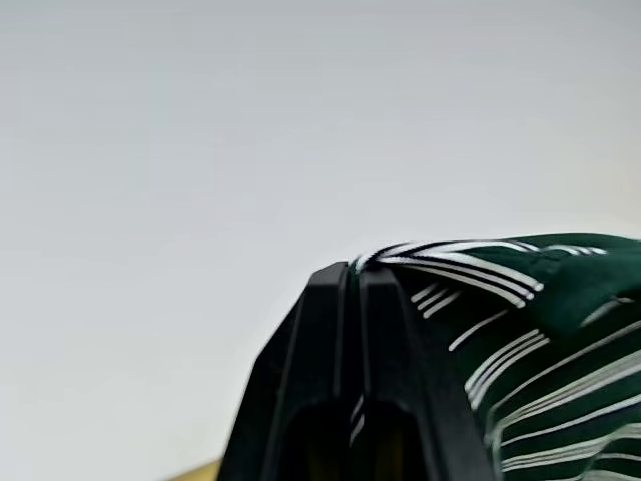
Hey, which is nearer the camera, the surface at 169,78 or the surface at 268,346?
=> The surface at 268,346
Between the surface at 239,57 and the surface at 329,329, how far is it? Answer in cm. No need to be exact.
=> 40 cm
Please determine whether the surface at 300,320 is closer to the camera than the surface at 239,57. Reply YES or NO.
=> YES
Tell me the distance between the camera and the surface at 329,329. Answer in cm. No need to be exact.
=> 6 cm
